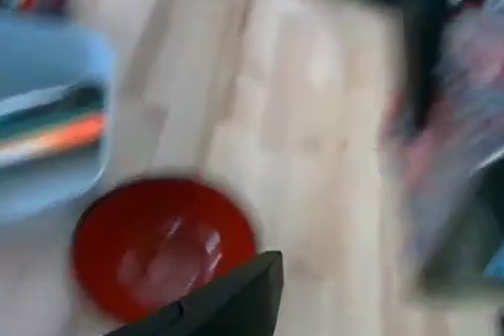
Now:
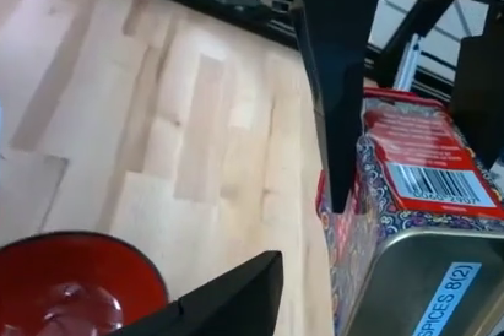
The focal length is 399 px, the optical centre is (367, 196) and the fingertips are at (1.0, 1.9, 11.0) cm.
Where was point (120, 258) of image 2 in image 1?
[215, 200]
